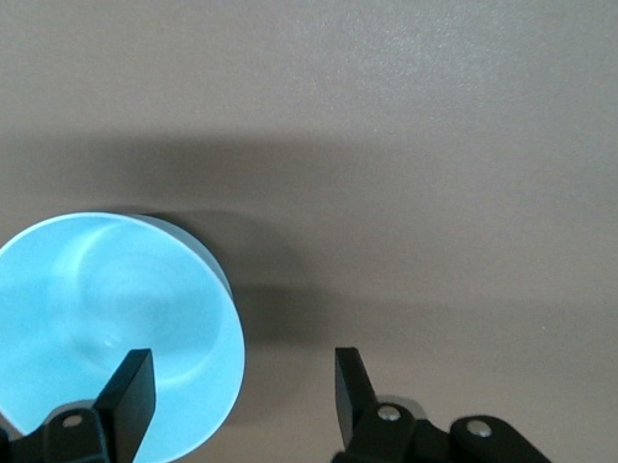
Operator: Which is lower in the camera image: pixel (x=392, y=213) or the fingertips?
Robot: The fingertips.
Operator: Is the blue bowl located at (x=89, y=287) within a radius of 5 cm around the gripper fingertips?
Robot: No.
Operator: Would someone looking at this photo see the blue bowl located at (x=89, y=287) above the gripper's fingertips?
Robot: Yes.
